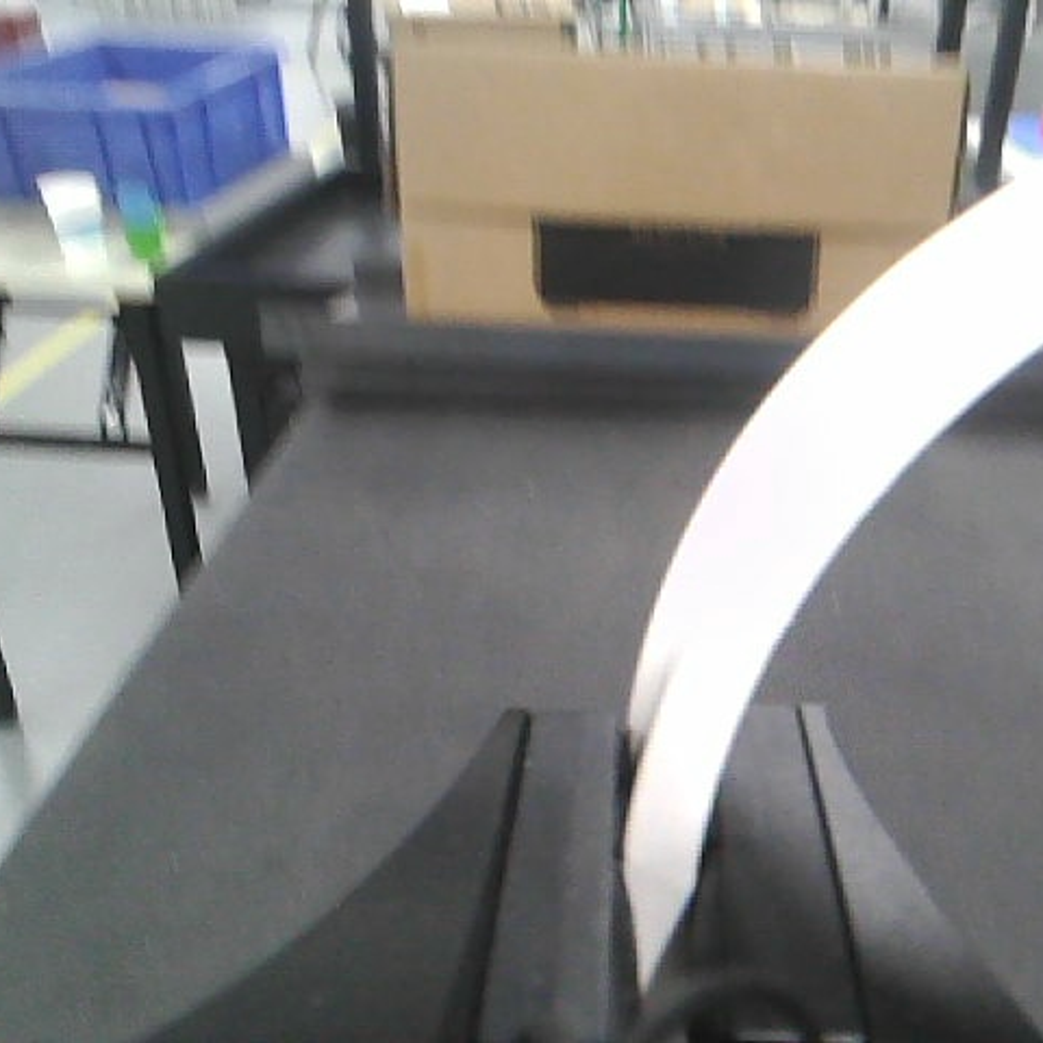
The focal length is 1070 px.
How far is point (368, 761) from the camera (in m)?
0.564
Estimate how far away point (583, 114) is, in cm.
86.3
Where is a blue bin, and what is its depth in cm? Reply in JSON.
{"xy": [172, 118], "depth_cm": 140.9}
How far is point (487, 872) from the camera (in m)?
0.082
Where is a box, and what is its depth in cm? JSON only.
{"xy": [620, 190], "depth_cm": 88.6}
